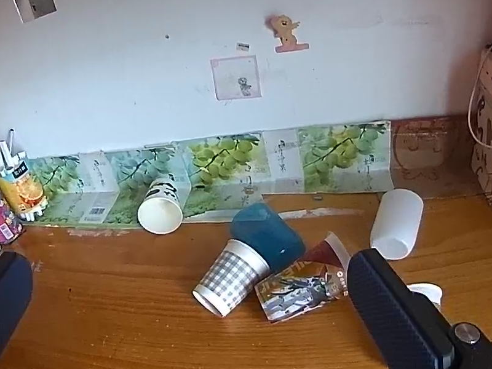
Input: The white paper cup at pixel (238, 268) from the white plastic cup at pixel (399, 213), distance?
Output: about 231 mm
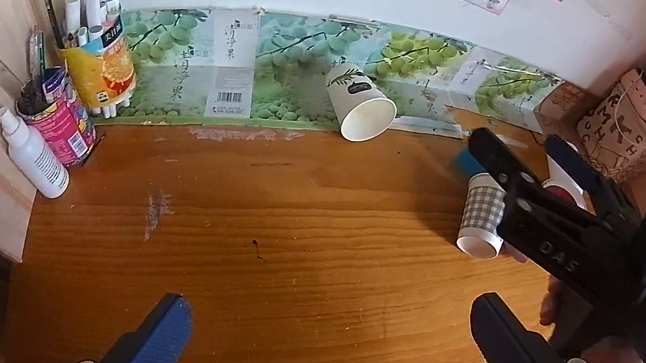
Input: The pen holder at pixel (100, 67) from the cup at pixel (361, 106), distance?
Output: about 302 mm
